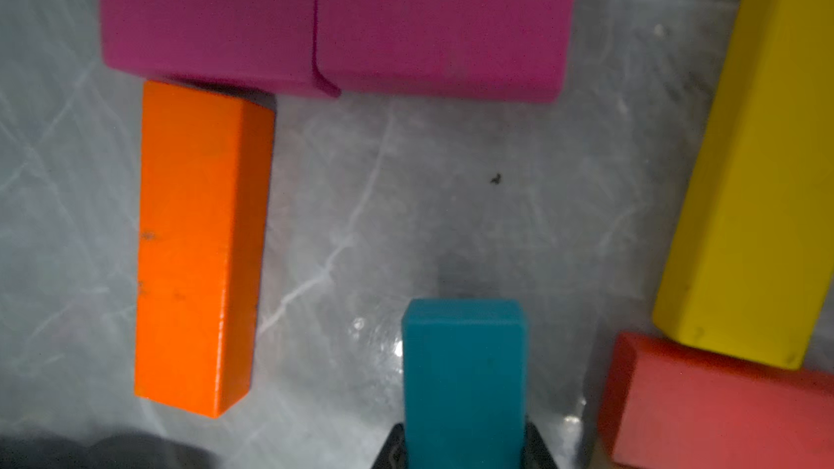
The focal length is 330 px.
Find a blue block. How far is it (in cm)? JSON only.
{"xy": [464, 338], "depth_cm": 7.4}
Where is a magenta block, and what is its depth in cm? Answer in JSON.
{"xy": [448, 29], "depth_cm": 7.8}
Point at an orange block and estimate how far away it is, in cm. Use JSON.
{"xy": [206, 134], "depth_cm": 8.9}
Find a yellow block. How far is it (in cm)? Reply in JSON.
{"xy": [821, 52], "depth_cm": 7.0}
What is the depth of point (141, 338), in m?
0.100
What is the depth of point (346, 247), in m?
0.103
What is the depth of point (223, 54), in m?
0.084
